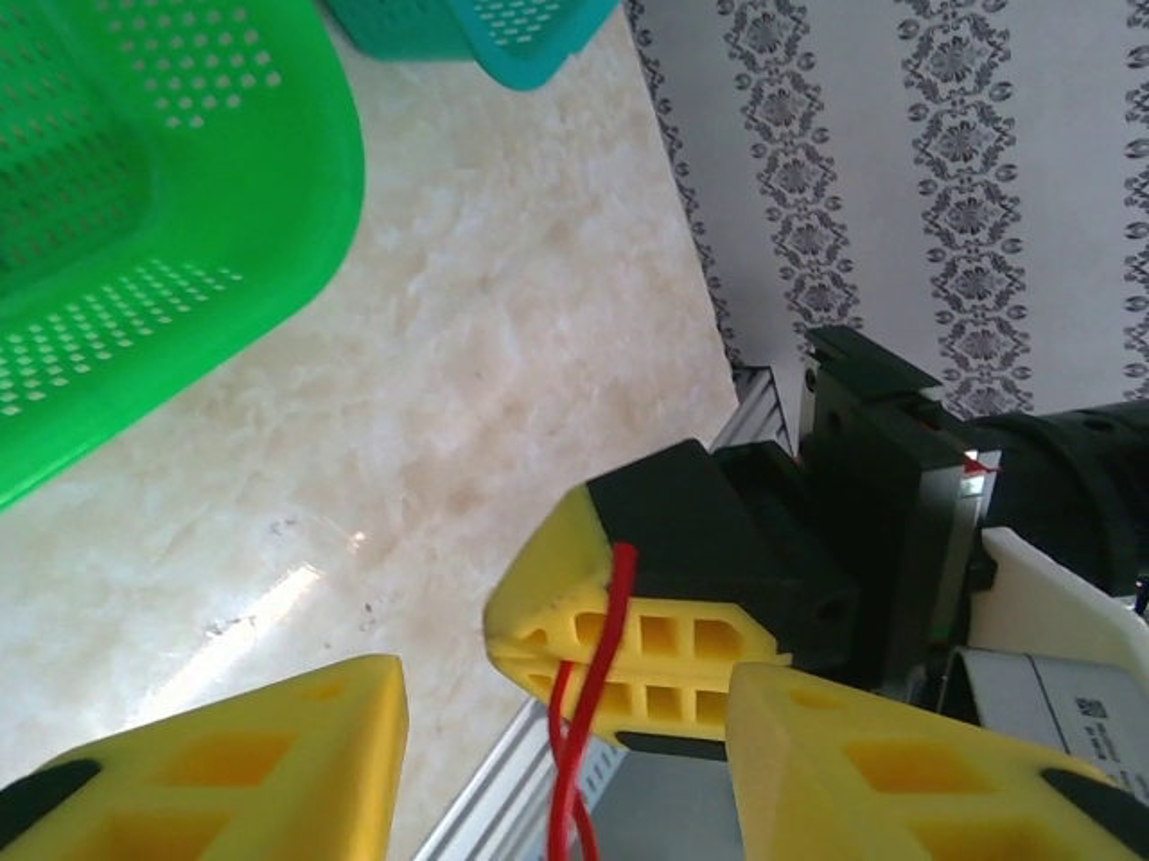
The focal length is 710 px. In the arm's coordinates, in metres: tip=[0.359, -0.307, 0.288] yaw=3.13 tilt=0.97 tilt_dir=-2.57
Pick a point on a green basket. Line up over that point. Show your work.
Green basket: pixel (182, 144)
Where the gripper would land: (18, 531)
Offset right in the image: about 0.044 m
Offset up in the image: about 0.156 m
Image right, in the arm's axes = (cos(yaw), sin(yaw)) = (cos(3.13), sin(3.13)) = (-1.000, 0.012)
Image up, in the arm's axes = (-sin(yaw), cos(yaw)) = (-0.012, -1.000)
Move = offset right * image right + offset up * image up = 0.044 * (-1.000, 0.012) + 0.156 * (-0.012, -1.000) = (-0.046, -0.155) m
Goal = tip + move = (0.359, -0.307) + (-0.046, -0.155) = (0.313, -0.462) m
Length of the move = sqrt((-0.046)^2 + (-0.155)^2) = 0.162 m
Lined up before the move (within 0.02 m)? 0.162 >= 0.02, so no
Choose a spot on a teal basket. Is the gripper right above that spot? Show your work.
Teal basket: pixel (521, 40)
Where the gripper would land: (18, 531)
Offset right in the image: about 0.164 m
Offset up in the image: about 0.225 m
Image right, in the arm's axes = (cos(yaw), sin(yaw)) = (cos(3.13), sin(3.13)) = (-1.000, 0.012)
Image up, in the arm's axes = (-sin(yaw), cos(yaw)) = (-0.012, -1.000)
Move = offset right * image right + offset up * image up = 0.164 * (-1.000, 0.012) + 0.225 * (-0.012, -1.000) = (-0.167, -0.223) m
Goal = tip + move = (0.359, -0.307) + (-0.167, -0.223) = (0.192, -0.530) m
Length of the move = sqrt((-0.167)^2 + (-0.223)^2) = 0.279 m
Lined up (within 0.02 m)? 0.279 >= 0.02, so no
